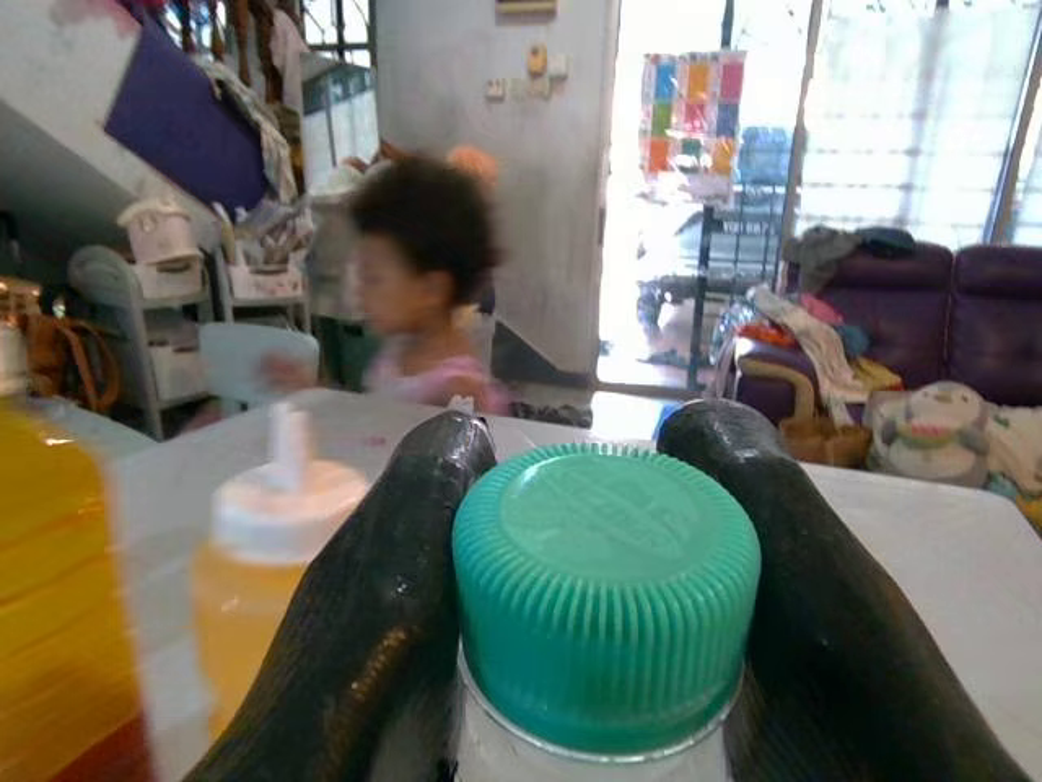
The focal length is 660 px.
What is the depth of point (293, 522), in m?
0.159
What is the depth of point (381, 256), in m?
0.858
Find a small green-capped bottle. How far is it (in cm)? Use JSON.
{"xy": [603, 619], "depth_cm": 5.6}
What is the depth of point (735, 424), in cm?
8.3
